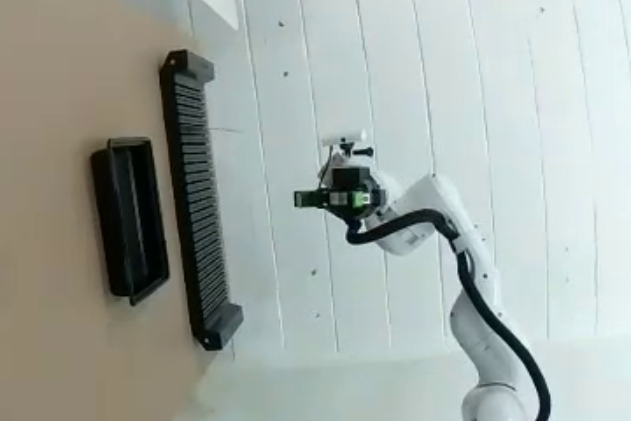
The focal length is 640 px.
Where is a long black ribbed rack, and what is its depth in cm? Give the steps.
Pixel: (184, 76)
Opposite edges: (183, 52), (219, 348)
Apparent span = √((219 − 183)² + (348 − 52)²) = 298 px
True span ≈ 47.7 cm
Depth = focal length × true span ÷ apparent span = 640 × 47.7 ÷ 298 = 102.4 cm
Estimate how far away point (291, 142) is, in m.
2.043
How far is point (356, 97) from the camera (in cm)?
195.6
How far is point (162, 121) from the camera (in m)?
0.934
